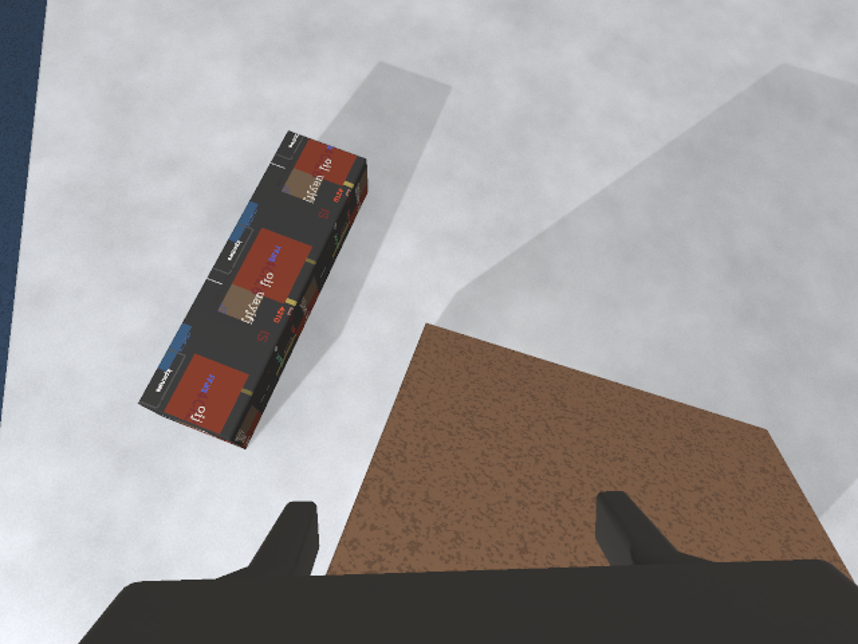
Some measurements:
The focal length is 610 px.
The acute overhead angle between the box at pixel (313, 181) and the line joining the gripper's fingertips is 68°.
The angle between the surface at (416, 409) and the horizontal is 44°.
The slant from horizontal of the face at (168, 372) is 0°.
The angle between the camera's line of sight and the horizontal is 71°.
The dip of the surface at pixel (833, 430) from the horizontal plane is 0°.
